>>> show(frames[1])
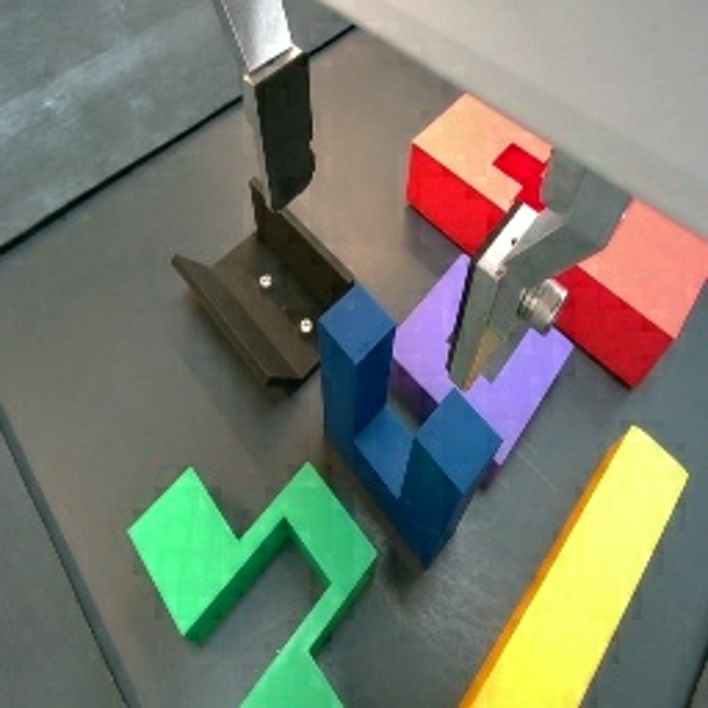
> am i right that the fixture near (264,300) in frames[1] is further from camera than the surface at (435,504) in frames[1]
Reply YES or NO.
YES
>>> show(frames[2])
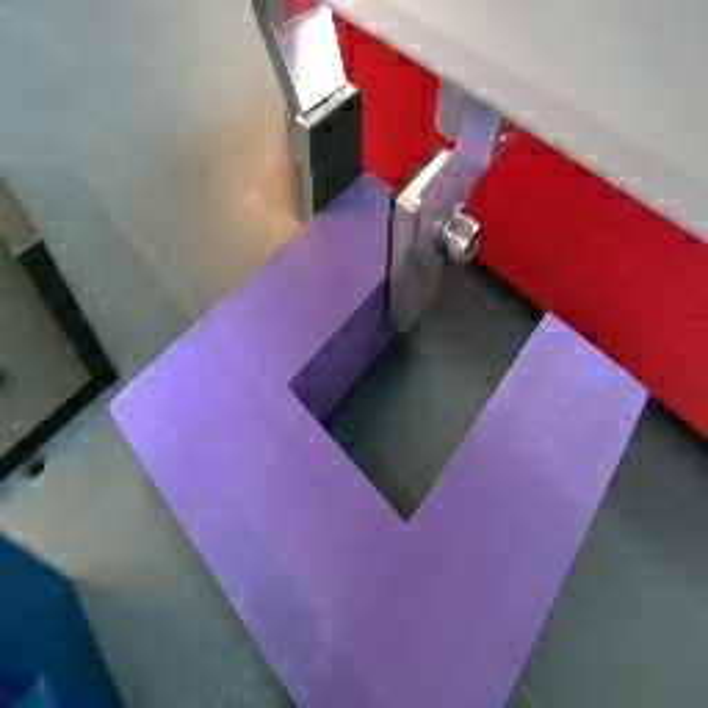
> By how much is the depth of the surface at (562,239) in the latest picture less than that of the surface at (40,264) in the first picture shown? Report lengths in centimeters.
24.4 centimeters
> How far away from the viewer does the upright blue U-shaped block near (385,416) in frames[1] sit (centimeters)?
about 28.0 centimeters
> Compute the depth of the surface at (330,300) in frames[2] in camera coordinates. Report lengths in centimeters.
about 13.1 centimeters
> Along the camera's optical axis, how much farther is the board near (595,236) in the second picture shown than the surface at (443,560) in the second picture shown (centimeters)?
about 3.4 centimeters
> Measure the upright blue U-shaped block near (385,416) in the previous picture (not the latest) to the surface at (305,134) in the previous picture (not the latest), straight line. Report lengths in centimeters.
about 15.6 centimeters
